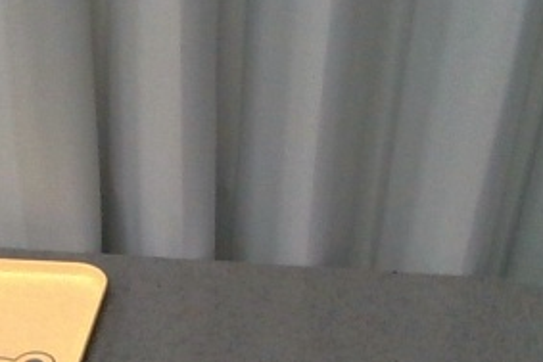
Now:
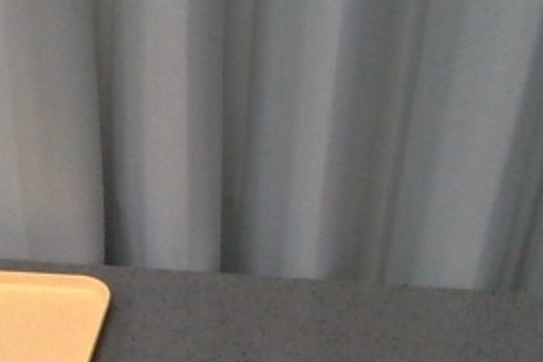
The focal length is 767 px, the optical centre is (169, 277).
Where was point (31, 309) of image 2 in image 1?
[29, 295]
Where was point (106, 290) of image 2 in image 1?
[103, 277]
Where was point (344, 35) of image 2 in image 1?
[334, 26]
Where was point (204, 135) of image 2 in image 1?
[198, 124]
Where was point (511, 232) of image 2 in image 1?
[498, 219]
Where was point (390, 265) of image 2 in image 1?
[381, 252]
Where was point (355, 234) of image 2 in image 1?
[347, 222]
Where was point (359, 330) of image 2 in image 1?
[350, 314]
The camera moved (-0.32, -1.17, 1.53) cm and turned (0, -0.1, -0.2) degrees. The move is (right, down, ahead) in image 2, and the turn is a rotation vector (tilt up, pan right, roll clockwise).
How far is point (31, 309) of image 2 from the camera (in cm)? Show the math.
Match in image 1: (29, 295)
Lens distortion: small
With the camera's turn undone = (29, 295) rotated by (0, 0.1, 0.2) degrees = (30, 295)
Shift in y = 295 - 309 = -14 px
Pixels from centre = 295 - 277 = 18 px
Depth = (focal length · move down - pixels from centre · move ahead) / shift = (767 · (-1.17) - 18 · 1.53) / (-14) = (-897.39 - 27.54) / (-14) = -924.93 / (-14) = 66.1 cm
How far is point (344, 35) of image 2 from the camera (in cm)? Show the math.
Match in image 1: (334, 26)
Lens distortion: small
With the camera's turn undone = (334, 26) rotated by (0, 0.1, 0.2) degrees = (336, 26)
Shift in y = 26 - 35 = -9 px, too small to triangulate
Estimated depth ≈ 60.3 cm
